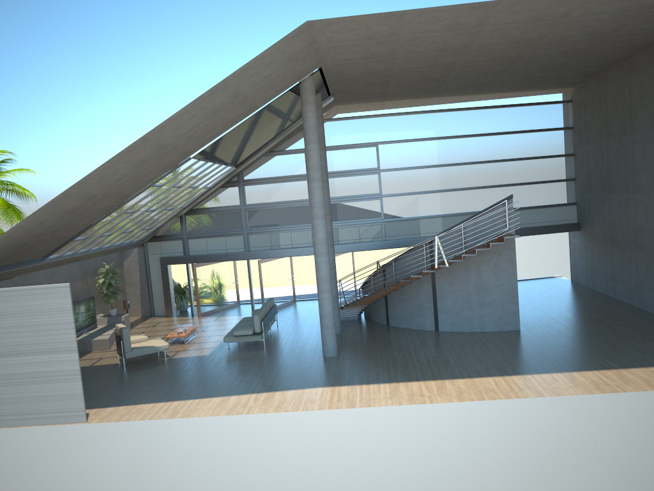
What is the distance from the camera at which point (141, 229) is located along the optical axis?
743 inches

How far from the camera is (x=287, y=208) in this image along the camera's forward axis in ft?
66.7

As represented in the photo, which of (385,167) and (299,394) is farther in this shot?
(385,167)

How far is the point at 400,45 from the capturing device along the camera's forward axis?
1230 cm

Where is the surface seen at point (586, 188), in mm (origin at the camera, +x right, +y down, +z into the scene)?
(9058, -1972, 19762)

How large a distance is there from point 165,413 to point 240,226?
33.6ft

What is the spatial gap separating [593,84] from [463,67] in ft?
19.9

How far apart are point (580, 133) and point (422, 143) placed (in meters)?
5.54

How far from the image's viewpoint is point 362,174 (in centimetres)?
2007

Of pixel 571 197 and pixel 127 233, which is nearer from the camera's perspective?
pixel 127 233

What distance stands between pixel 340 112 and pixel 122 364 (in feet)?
39.0

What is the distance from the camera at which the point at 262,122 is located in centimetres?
1508

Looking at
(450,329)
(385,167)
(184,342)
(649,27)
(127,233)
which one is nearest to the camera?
(649,27)

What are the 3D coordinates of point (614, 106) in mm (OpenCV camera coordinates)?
(8683, -4192, 17093)

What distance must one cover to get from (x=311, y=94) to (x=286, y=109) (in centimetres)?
187

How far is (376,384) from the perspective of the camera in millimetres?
11855

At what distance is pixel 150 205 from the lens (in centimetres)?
1627

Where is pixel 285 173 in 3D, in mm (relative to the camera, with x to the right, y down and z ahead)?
(-1495, -2567, 20236)

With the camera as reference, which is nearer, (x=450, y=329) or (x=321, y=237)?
(x=321, y=237)

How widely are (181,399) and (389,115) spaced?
40.4ft

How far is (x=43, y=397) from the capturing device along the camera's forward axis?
11092 millimetres

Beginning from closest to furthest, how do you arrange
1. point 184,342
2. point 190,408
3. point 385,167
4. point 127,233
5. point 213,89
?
1. point 213,89
2. point 190,408
3. point 184,342
4. point 127,233
5. point 385,167

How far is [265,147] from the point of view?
18477 millimetres
